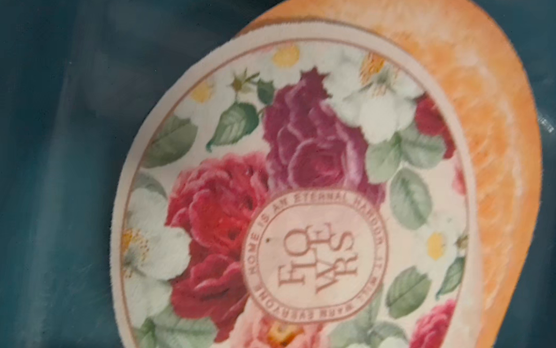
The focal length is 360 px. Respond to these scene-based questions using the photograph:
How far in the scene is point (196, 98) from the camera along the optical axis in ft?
0.48

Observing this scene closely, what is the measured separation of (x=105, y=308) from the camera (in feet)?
0.47

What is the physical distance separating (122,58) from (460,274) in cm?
19.2

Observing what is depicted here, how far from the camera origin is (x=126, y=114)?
0.15 metres

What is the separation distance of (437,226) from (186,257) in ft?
0.41

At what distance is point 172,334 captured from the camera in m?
0.13

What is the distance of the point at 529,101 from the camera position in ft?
0.71

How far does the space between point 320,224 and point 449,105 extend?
0.08 metres

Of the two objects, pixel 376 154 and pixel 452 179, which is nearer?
pixel 376 154

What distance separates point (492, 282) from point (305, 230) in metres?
0.12

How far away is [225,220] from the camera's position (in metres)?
0.15

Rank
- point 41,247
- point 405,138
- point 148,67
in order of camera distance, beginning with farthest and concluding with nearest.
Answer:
point 405,138 → point 148,67 → point 41,247

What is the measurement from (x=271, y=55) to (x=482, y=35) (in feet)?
0.34

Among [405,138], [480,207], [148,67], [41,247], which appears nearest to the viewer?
[41,247]

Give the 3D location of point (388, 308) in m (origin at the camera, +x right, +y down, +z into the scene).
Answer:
(0.050, 0.060, 0.180)

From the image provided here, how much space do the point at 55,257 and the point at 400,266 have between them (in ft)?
0.51

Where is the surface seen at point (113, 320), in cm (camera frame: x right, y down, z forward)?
(-7.3, 6.1, 14.5)

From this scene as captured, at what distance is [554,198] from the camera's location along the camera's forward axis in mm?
291

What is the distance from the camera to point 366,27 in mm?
170

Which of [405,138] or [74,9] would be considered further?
[405,138]

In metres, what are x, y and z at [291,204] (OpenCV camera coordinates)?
(0.004, 0.012, 0.156)

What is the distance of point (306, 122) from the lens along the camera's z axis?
158 mm

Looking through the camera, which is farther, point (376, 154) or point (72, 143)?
point (376, 154)
